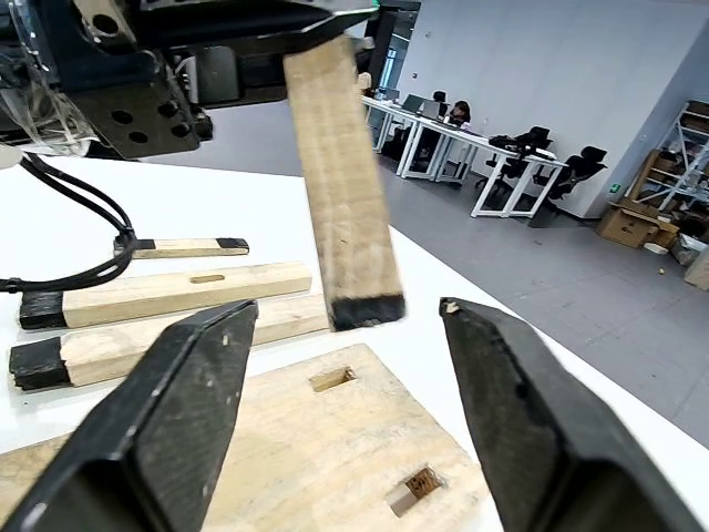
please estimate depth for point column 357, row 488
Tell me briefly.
187 mm or so.

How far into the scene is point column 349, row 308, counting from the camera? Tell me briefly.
Around 114 mm.

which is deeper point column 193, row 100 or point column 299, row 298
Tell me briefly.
Point column 299, row 298 is further.

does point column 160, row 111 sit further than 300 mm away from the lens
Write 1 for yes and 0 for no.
0

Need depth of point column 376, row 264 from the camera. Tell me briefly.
116 mm from the camera.

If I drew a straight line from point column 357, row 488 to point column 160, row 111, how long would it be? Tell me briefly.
Somewhere around 200 mm.

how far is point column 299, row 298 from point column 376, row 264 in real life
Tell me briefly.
approx 222 mm

